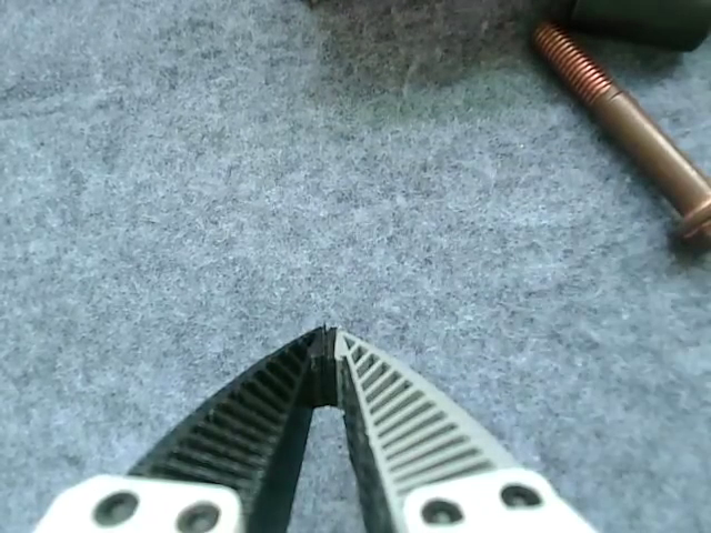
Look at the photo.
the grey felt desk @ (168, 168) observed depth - 14.6 centimetres.
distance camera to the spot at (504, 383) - 12.9 centimetres.
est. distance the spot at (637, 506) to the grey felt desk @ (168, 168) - 15.3 centimetres.
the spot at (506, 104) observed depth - 13.7 centimetres.
